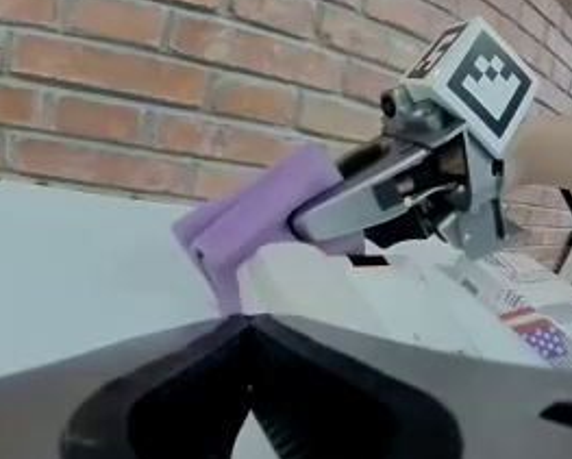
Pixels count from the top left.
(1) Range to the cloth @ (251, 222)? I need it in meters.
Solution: Approximately 0.221 m
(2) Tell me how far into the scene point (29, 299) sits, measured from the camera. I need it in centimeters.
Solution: Approximately 20.7 cm
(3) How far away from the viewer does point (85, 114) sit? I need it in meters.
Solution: Approximately 0.323 m
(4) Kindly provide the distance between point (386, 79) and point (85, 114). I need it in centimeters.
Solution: Approximately 41.7 cm
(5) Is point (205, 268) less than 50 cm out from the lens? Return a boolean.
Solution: True
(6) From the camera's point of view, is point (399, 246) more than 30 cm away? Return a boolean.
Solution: True
